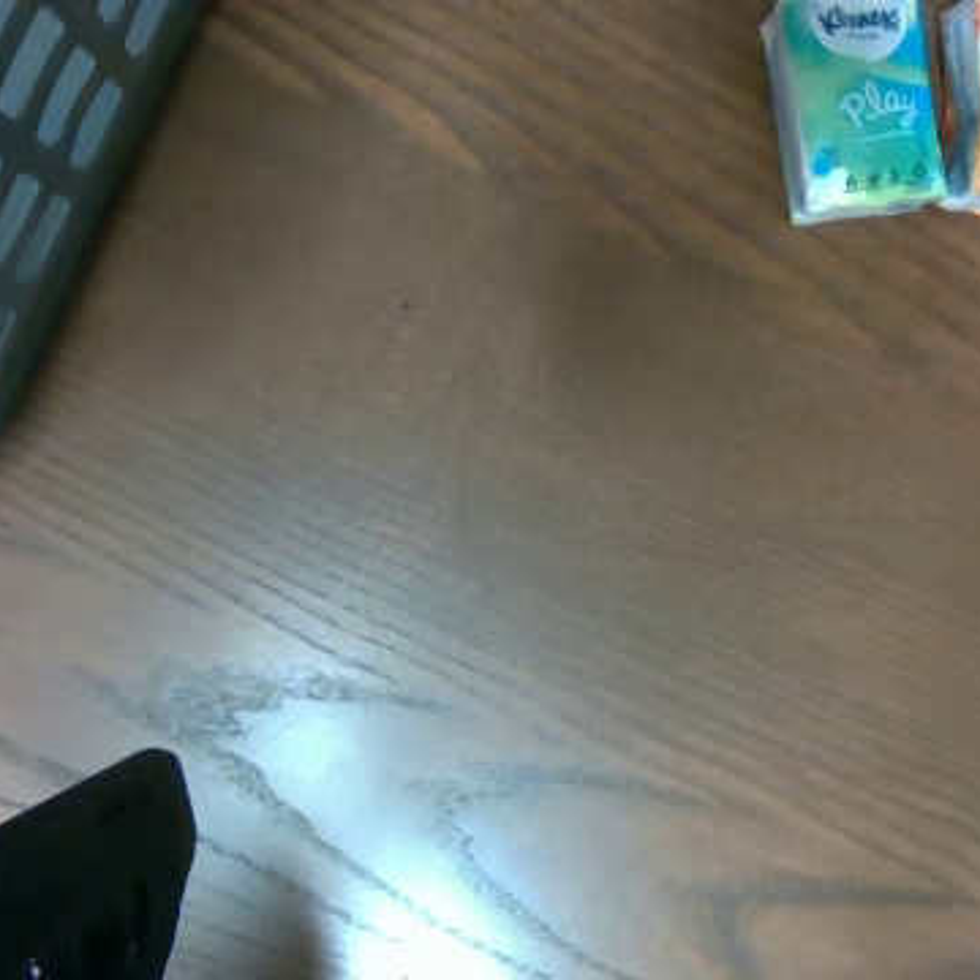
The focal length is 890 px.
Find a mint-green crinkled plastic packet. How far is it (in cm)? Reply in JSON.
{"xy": [850, 53], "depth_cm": 29.9}
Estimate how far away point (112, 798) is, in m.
0.08
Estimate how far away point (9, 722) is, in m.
0.30
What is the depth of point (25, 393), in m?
0.30
